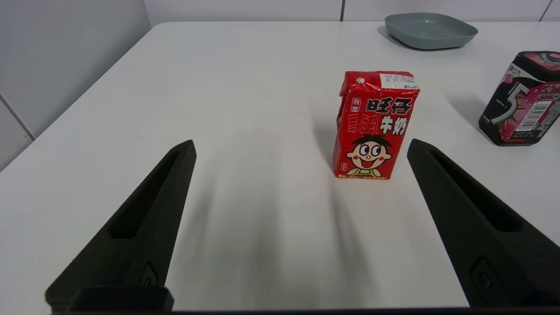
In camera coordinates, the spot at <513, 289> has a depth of 66 millimetres.
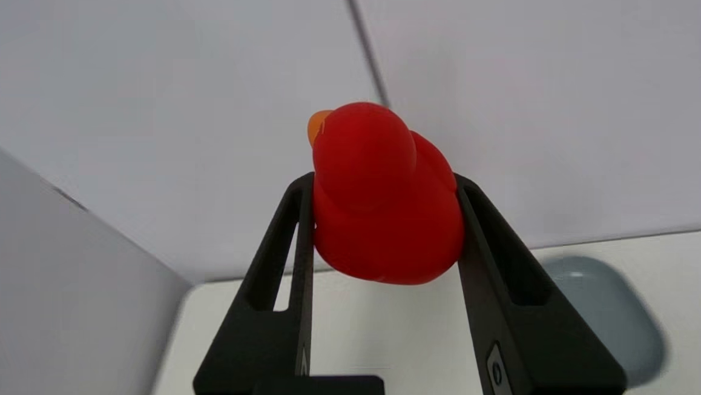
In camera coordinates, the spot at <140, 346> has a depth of 511 millimetres.
